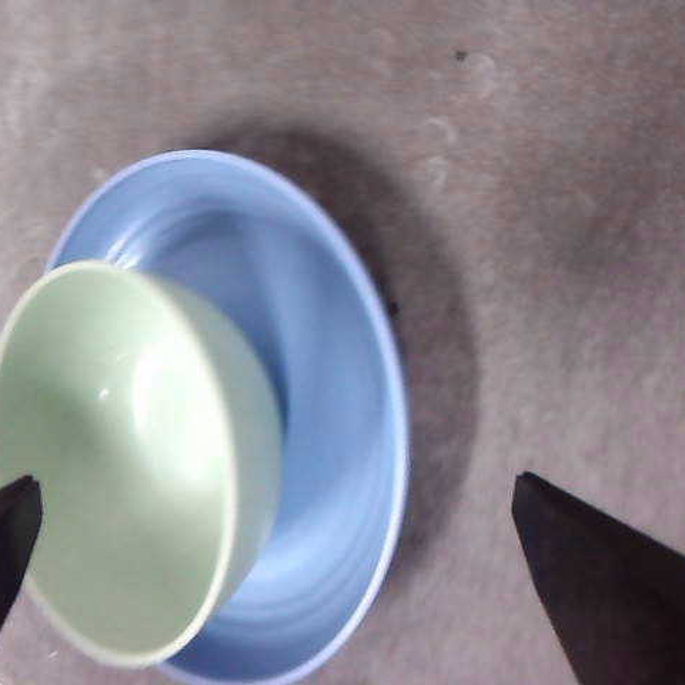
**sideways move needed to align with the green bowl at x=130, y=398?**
6.8 centimetres to the left.

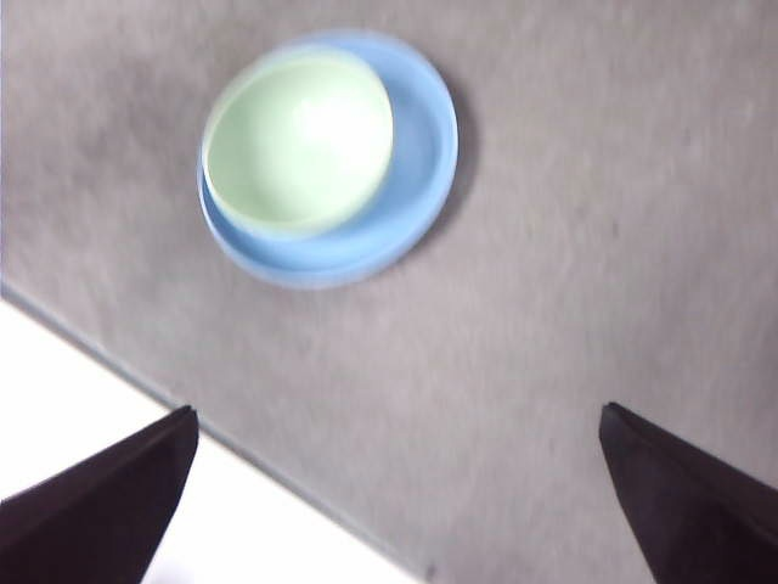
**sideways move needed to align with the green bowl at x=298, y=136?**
7.8 centimetres to the left.

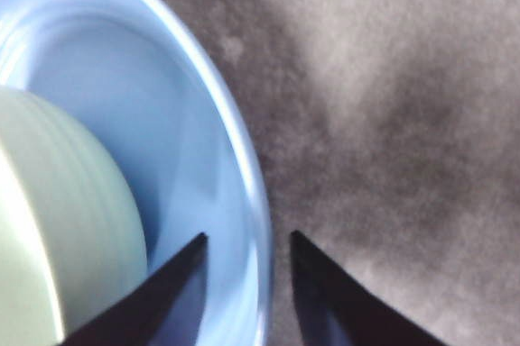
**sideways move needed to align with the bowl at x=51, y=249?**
4.7 centimetres to the left.

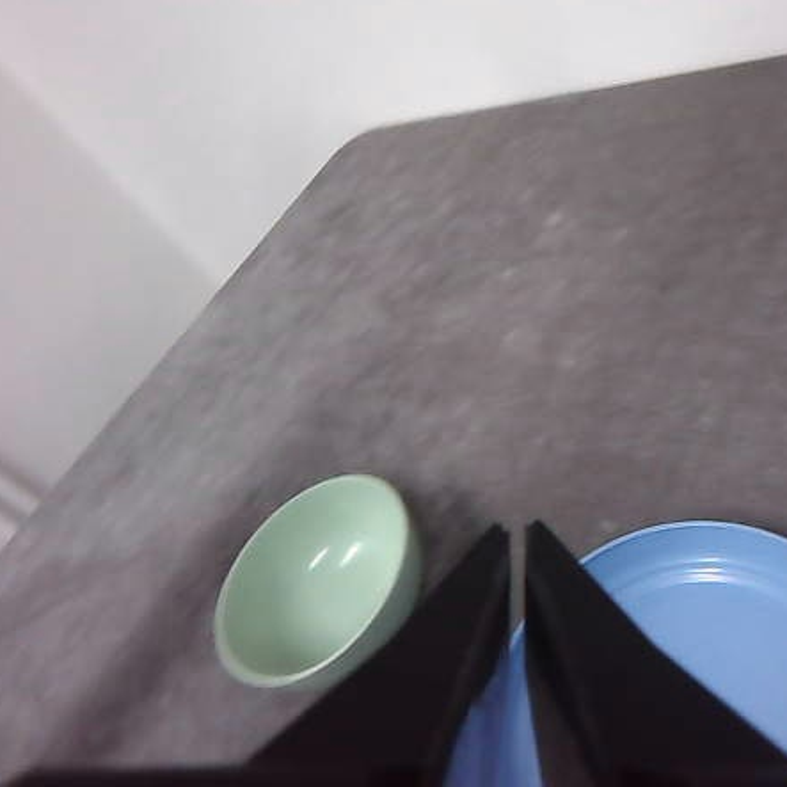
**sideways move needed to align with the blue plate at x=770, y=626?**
12.6 centimetres to the right.

